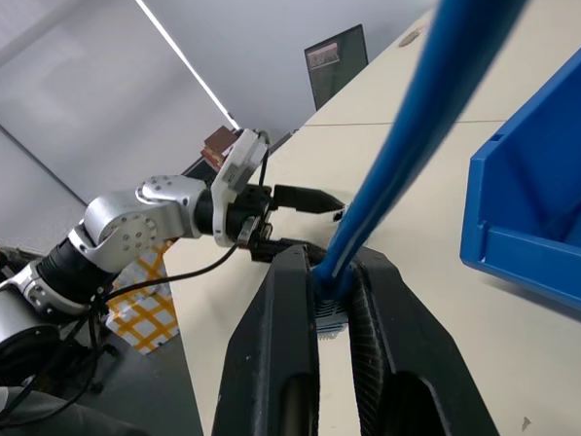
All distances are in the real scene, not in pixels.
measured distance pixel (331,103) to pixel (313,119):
4.4 centimeters.
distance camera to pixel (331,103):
69.8 centimeters.
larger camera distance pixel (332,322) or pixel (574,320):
Pixel (574,320).
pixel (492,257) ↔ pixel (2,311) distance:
37.6 centimeters.
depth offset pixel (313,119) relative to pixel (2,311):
37.4 centimeters.
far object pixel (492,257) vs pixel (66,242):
Pixel (66,242).
